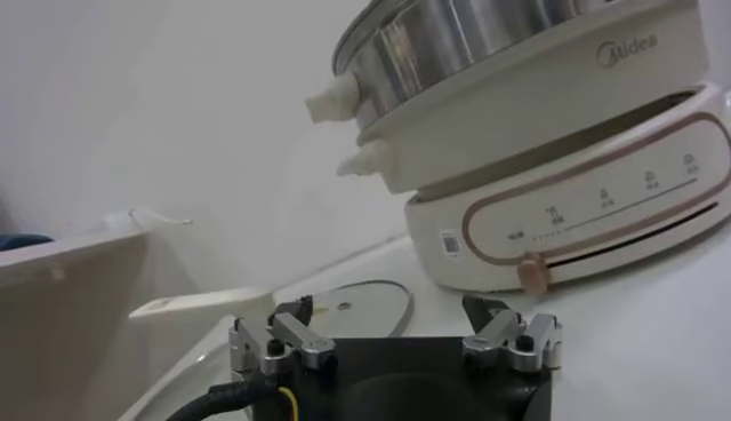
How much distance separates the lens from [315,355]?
0.148 meters

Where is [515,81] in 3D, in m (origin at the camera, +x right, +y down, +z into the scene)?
(0.087, -0.079, 0.223)

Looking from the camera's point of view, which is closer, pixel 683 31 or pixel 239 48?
pixel 683 31

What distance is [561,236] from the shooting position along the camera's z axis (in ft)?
0.751

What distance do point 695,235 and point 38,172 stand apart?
1.008 m

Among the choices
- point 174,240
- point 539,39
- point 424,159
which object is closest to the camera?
point 539,39

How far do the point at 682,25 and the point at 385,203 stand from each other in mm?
514

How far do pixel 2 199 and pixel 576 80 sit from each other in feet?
3.358

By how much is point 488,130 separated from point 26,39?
2.955 feet

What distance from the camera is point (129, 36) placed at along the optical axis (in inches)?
27.04

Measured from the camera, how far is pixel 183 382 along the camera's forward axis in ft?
1.391

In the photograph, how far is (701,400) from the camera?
135 mm

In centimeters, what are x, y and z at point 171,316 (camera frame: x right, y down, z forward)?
(-19.1, 9.9, 36.1)

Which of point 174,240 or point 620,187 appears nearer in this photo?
point 620,187

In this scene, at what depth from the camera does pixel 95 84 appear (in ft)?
2.319

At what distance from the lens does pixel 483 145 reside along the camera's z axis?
0.798 ft

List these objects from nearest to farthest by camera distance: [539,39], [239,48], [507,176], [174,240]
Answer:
[539,39] → [507,176] → [239,48] → [174,240]

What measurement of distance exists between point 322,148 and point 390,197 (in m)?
0.154

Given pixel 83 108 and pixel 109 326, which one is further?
pixel 109 326

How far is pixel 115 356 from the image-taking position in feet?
2.603

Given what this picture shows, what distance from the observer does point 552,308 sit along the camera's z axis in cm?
22.9

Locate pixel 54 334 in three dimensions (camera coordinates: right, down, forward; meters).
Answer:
(-0.675, 0.257, 0.795)

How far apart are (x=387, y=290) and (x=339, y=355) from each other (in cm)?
26.9
